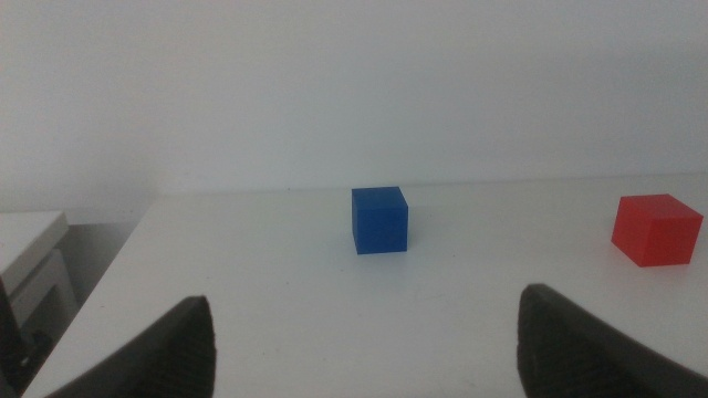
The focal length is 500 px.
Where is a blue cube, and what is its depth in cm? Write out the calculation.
Position in the image: (379, 206)
Edges: (379, 188), (379, 252)
Span in the image = 252 - 188 = 64 px
Actual span ≈ 6.8 cm
Distance = focal length * actual span / span in the image = 500 * 6.8 / 64 = 53.1 cm
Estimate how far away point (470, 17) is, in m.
0.580
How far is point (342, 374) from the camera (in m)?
0.359
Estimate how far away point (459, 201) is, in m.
0.614
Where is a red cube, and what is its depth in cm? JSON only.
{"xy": [657, 222], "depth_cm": 45.0}
